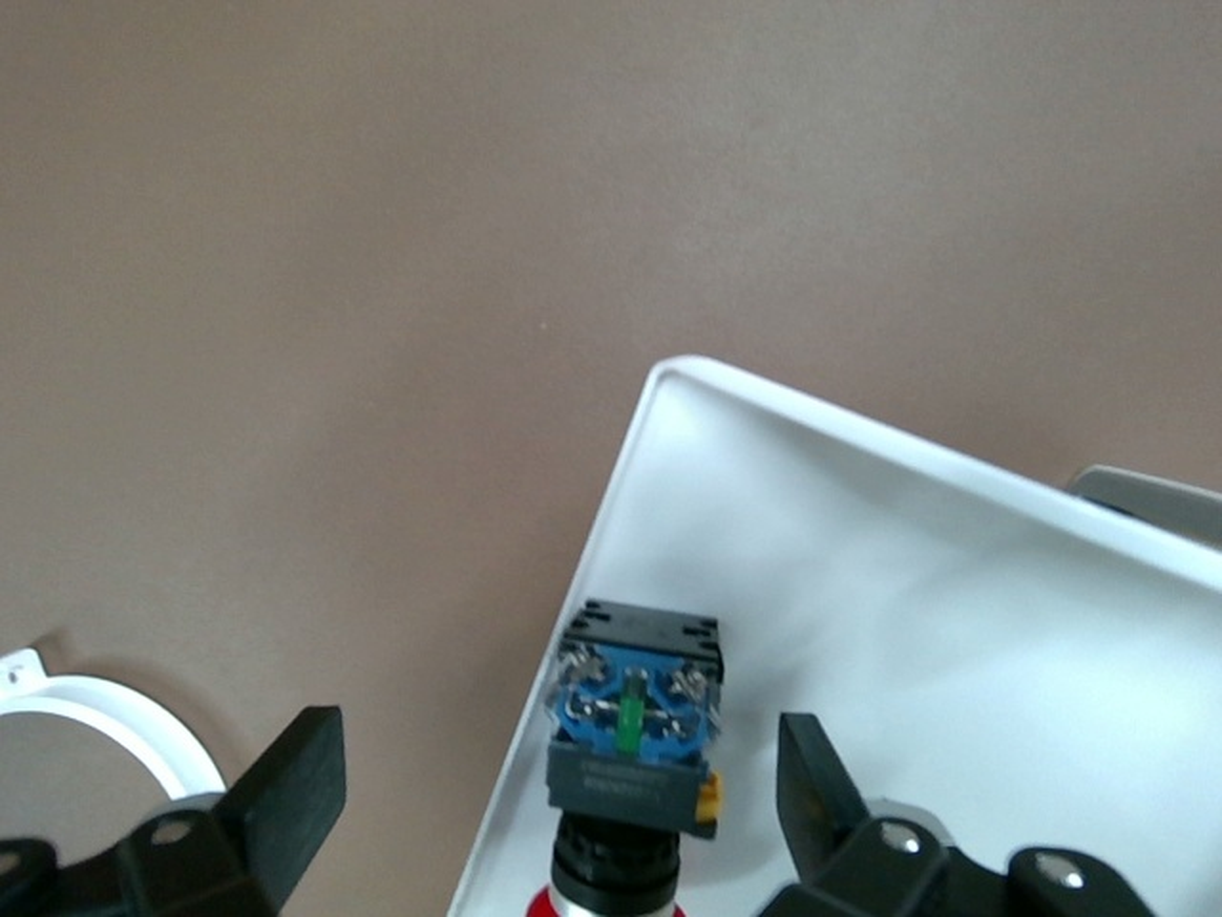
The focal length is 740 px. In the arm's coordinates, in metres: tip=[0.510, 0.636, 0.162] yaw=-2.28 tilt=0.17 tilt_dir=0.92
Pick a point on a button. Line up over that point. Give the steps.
Button: at (631, 755)
Spot straight below the gripper: (567, 730)
Error right in the image ≈ 0.016 m
Error up in the image ≈ 0.000 m
Image right, in the arm's axes = (cos(yaw), sin(yaw)) = (cos(-2.28), sin(-2.28)) = (-0.651, -0.759)
Image up, in the arm's axes = (-sin(yaw), cos(yaw)) = (0.759, -0.651)
Move = error right · image right + error up · image up = 0.016 · (-0.651, -0.759) + 0.000 · (0.759, -0.651) = (-0.010, -0.012) m
Goal = tip + move = (0.510, 0.636) + (-0.010, -0.012) = (0.500, 0.624) m
Length of the move = √((-0.010)² + (-0.012)²) = 0.016 m
Lined up before the move (within 0.02 m)? 0.016 < 0.02, so yes
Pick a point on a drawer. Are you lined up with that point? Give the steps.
Drawer: at (917, 554)
Spot straight below the gripper: (567, 730)
Error right in the image ≈ 0.079 m
Error up in the image ≈ 0.036 m
Image right, in the arm's axes = (cos(yaw), sin(yaw)) = (cos(-2.28), sin(-2.28)) = (-0.651, -0.759)
Image up, in the arm's axes = (-sin(yaw), cos(yaw)) = (0.759, -0.651)
Move = error right · image right + error up · image up = 0.079 · (-0.651, -0.759) + 0.036 · (0.759, -0.651) = (-0.024, -0.083) m
Goal = tip + move = (0.510, 0.636) + (-0.024, -0.083) = (0.486, 0.553) m
Length of the move = √((-0.024)² + (-0.083)²) = 0.086 m
Lined up (within 0.02 m)? 0.086 ≥ 0.02, so no
